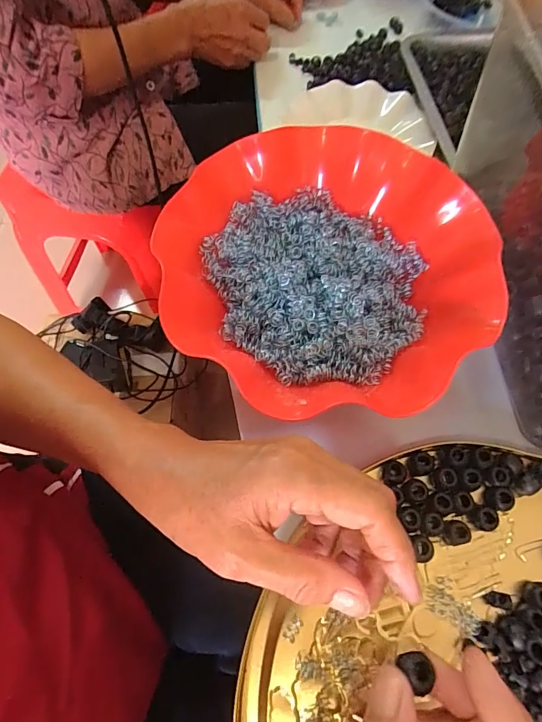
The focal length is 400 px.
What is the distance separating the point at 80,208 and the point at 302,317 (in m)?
0.553

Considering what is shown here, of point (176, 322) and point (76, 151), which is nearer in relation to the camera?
point (176, 322)

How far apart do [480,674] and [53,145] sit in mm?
707

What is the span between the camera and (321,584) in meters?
0.178

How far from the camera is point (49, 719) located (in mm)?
233

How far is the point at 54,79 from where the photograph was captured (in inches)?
18.48

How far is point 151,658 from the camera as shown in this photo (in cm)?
31.1

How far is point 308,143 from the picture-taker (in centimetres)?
32.6

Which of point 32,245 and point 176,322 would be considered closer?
point 176,322

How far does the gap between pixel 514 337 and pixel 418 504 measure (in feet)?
0.445

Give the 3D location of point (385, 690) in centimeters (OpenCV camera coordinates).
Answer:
(4.7, 13.5, 16.3)

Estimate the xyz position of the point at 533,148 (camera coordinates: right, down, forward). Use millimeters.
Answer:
(244, -198, 368)

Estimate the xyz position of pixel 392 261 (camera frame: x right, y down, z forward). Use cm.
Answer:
(9.4, -7.7, 30.9)

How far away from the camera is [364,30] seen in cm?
60.0

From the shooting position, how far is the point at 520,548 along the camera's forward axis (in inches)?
9.99

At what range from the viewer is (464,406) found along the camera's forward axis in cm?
29.9

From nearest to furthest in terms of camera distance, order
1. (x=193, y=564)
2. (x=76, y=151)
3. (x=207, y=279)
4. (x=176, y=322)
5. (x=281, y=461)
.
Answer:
(x=281, y=461) → (x=176, y=322) → (x=207, y=279) → (x=193, y=564) → (x=76, y=151)

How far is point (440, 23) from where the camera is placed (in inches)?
22.51

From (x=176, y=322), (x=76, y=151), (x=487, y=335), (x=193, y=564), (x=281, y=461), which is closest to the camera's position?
(x=281, y=461)

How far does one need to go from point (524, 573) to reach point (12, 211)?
957mm

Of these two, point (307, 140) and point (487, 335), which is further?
point (307, 140)

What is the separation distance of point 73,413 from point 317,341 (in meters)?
0.157

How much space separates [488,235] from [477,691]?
251 millimetres
